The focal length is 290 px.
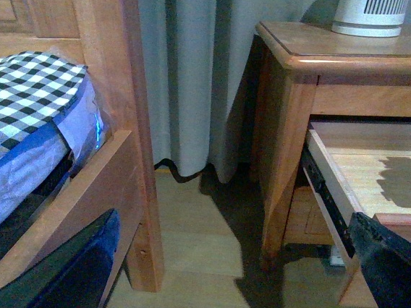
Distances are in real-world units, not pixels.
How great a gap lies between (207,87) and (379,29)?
16.81 inches

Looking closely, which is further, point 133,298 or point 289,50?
point 133,298

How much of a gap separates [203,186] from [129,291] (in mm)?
432

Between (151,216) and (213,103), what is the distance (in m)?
0.458

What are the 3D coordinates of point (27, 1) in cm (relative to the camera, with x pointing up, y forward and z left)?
(17.9, 34.0, 20.9)

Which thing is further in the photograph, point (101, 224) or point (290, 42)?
point (290, 42)

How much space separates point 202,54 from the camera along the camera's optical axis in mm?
754

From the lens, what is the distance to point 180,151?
0.934 m

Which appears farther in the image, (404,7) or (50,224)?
(404,7)

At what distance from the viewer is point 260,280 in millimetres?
651

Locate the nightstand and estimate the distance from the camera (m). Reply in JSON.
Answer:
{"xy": [295, 92], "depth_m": 0.419}

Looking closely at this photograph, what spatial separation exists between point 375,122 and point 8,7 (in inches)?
20.59

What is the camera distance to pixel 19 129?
23.7 centimetres

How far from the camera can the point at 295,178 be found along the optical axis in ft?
1.626

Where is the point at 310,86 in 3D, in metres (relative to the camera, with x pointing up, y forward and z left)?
(0.097, 0.414, -0.151)

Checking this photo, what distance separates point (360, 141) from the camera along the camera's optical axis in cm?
44.8

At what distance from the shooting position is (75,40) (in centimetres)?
35.0

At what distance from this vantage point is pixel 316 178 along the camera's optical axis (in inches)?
15.21
